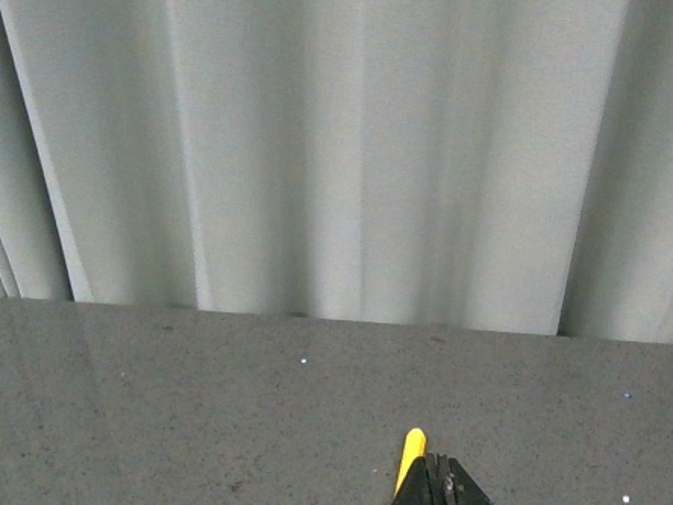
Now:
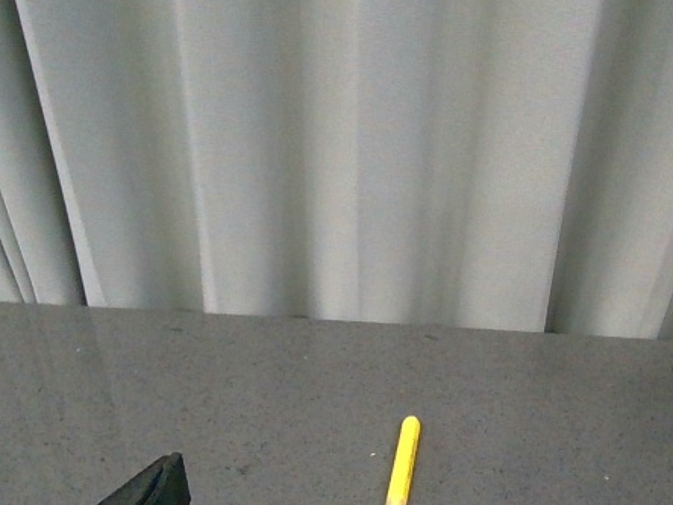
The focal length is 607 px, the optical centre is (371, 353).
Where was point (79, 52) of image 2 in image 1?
[61, 29]
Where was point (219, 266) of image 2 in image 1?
[212, 261]
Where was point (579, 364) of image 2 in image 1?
[594, 371]
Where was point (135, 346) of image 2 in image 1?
[123, 346]
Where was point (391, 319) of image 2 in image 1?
[395, 318]
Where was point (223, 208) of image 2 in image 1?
[217, 200]
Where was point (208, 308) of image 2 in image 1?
[202, 305]
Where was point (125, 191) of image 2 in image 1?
[113, 180]
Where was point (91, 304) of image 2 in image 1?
[78, 299]
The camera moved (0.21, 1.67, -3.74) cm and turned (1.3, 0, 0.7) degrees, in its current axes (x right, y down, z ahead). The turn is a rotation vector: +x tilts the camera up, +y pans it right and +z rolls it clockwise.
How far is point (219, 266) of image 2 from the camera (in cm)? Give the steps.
Same point in image 1: (212, 261)
Lens distortion: small
Without the rotation = (212, 261) rotated by (-1.3, 0, -0.7) degrees = (211, 277)
Parallax in y = 277 - 266 = 11 px
Pixels from centre = 277 - 353 = -76 px
Depth = (focal length * move down - pixels from centre * move ahead) / parallax = (607 * 1.67 - (-76) * (-3.74)) / 11 = (1013.69 - 284.24) / 11 = 729.45 / 11 = 66.3 cm
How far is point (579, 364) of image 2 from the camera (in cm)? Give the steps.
Same point in image 1: (594, 371)
Lens distortion: small
Without the rotation = (594, 371) rotated by (-1.3, 0, -0.7) degrees = (594, 382)
Parallax in y = 382 - 364 = 18 px
Pixels from centre = 382 - 353 = 29 px
Depth = (focal length * move down - pixels from centre * move ahead) / parallax = (607 * 1.67 - 29 * (-3.74)) / 18 = (1013.69 - (-108.46)) / 18 = 1122.15 / 18 = 62.3 cm
